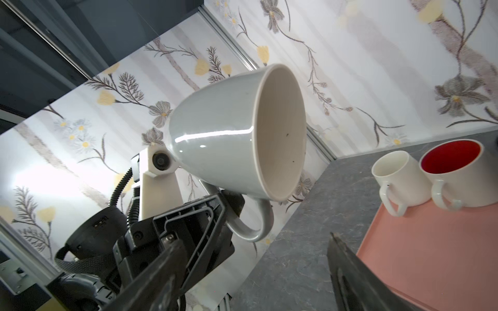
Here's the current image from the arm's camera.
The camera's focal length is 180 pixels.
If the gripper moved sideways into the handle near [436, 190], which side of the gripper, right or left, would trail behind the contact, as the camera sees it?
left
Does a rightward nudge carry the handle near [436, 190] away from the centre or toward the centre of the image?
away from the centre
